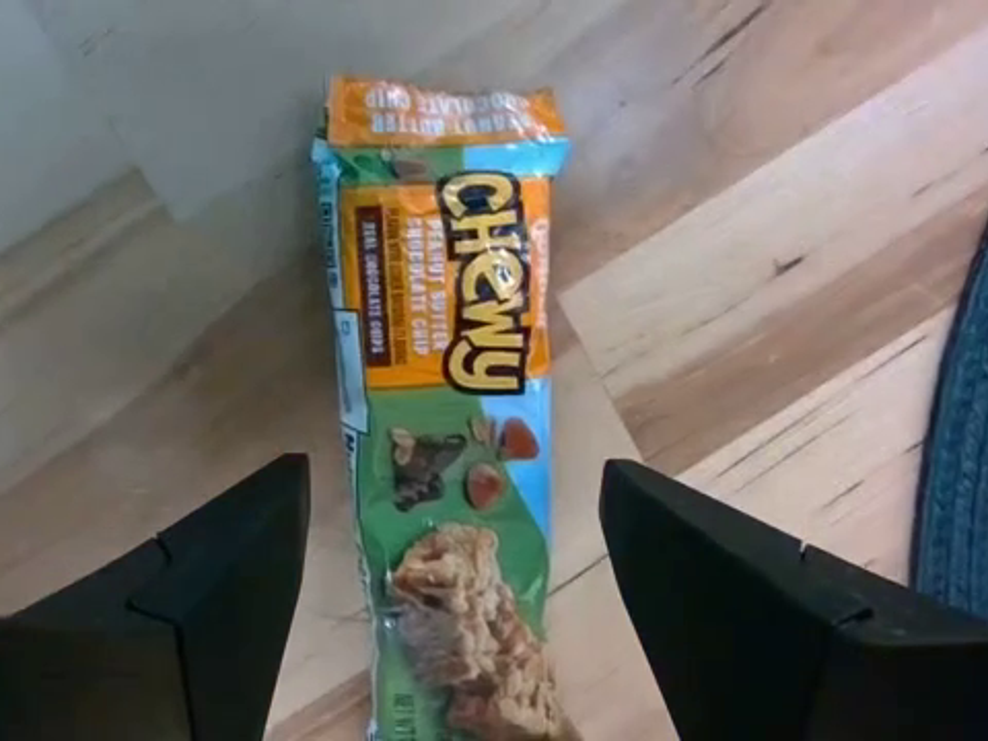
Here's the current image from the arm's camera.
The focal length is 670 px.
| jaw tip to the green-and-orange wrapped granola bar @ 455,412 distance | 1.5 centimetres. |
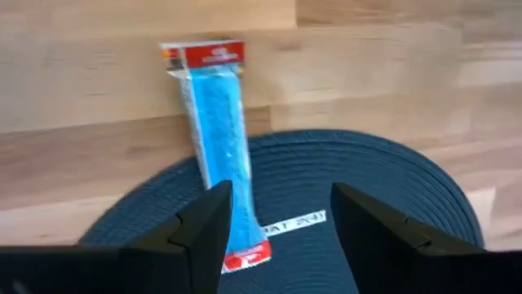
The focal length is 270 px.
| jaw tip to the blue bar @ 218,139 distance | 5.2 centimetres. |
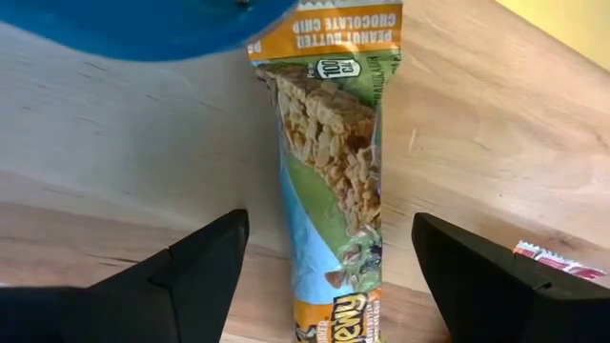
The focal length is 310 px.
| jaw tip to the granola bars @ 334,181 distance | 3.5 centimetres. |
